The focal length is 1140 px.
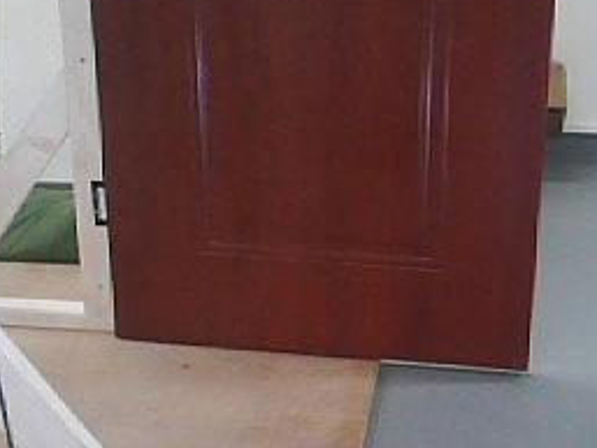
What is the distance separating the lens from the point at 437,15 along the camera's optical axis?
6.775 ft

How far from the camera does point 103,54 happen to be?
224.2 centimetres

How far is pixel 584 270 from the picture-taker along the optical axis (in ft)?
9.324

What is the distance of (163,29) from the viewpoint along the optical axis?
219.7 centimetres

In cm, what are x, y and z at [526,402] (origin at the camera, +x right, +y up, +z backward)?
(43.4, -34.2, -215.5)

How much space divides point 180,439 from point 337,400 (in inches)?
12.19

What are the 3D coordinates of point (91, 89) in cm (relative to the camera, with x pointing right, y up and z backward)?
(-39.0, 25.5, -228.8)

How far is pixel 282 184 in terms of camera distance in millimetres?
2247

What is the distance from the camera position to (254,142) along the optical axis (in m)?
2.230

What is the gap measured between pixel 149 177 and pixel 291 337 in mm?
424

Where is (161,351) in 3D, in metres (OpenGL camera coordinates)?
(-0.276, -0.262, -2.381)

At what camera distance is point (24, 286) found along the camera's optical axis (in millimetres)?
2737

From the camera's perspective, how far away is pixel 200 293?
2368 mm

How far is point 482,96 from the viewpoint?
2093 mm

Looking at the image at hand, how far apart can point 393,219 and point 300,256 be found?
0.206 meters

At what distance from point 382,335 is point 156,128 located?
59.6 cm

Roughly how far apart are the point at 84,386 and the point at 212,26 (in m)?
0.718

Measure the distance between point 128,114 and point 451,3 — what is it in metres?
0.658
